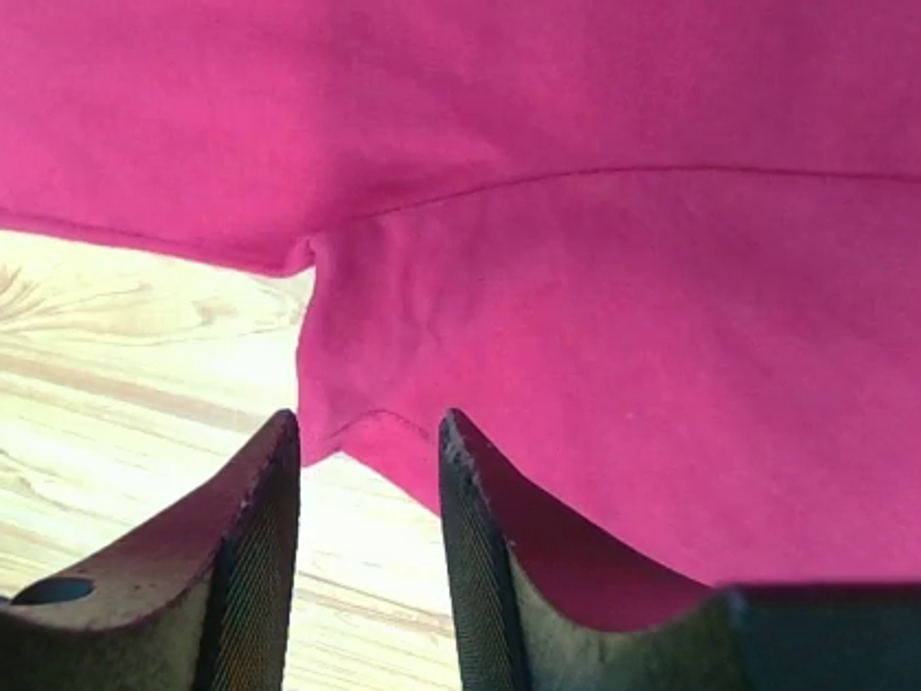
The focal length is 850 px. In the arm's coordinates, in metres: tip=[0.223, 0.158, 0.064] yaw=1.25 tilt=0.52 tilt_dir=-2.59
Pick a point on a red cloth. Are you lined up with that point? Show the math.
Red cloth: pixel (656, 112)
Where the gripper would land: (461, 301)
Error right in the picture ~ 0.034 m
Error up in the picture ~ 0.047 m
Picture right, in the arm's axes = (cos(yaw), sin(yaw)) = (cos(1.25), sin(1.25)) = (0.315, 0.949)
Picture up, in the arm's axes = (-sin(yaw), cos(yaw)) = (-0.949, 0.315)
Move = error right * picture right + error up * picture up = 0.034 * (0.315, 0.949) + 0.047 * (-0.949, 0.315) = (-0.034, 0.047) m
Goal = tip + move = (0.223, 0.158) + (-0.034, 0.047) = (0.189, 0.205) m
Distance to move = sqrt((-0.034)**2 + 0.047**2) = 0.058 m
Lined up (within 0.02 m)? 0.058 >= 0.02, so no
